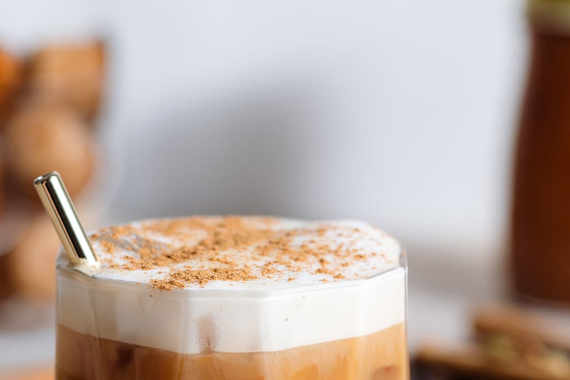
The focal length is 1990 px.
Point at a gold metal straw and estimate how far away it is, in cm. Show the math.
Position in the image: (65, 218)
Edges: (43, 176), (88, 266)
Size in the image = sqrt((88 - 43)^2 + (266 - 176)^2) = 101 px
Actual size ≈ 2.3 cm
Distance = focal length * actual size / size in the image = 1990 * 2.3 / 101 = 45.3 cm
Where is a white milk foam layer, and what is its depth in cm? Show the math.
Position in the image: (240, 300)
Edges: (57, 309), (403, 287)
Size in the image = sqrt((403 - 57)^2 + (309 - 287)^2) = 347 px
Actual size ≈ 7.8 cm
Distance = focal length * actual size / size in the image = 1990 * 7.8 / 347 = 44.7 cm
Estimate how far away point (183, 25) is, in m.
1.150
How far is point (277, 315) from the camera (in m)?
0.444
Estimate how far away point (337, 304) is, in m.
0.451
